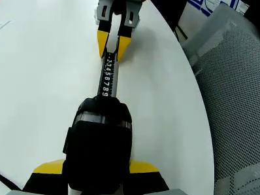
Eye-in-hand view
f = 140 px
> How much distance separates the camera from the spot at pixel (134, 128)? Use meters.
Around 0.188 meters.
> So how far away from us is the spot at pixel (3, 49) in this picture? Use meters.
Depth: 0.211 meters.
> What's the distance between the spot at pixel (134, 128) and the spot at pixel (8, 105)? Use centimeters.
Straight line: 19.7 centimeters.
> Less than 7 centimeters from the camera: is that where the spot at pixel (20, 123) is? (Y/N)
N
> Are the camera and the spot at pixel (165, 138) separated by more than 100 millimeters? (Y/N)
Y
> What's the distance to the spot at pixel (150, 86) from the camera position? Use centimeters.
Depth: 24.1 centimeters.
